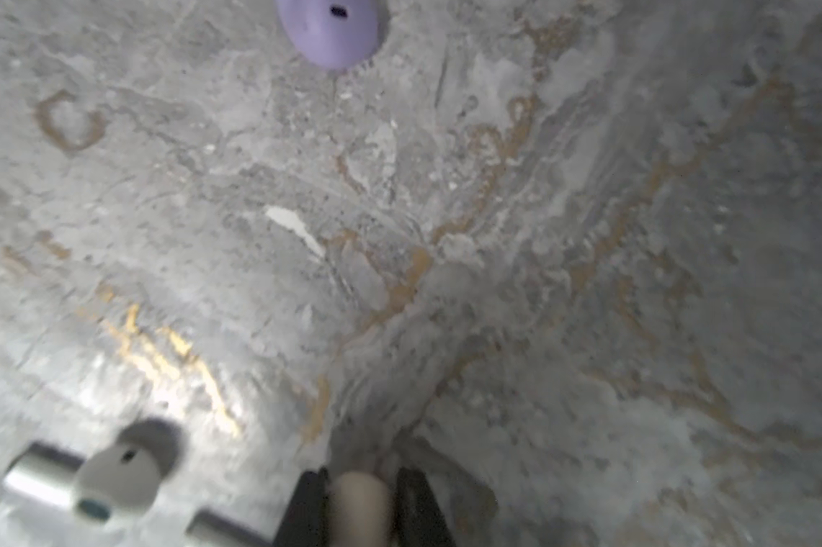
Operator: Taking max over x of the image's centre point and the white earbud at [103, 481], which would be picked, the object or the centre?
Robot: the centre
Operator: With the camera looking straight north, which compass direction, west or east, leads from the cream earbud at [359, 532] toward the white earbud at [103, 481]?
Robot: west
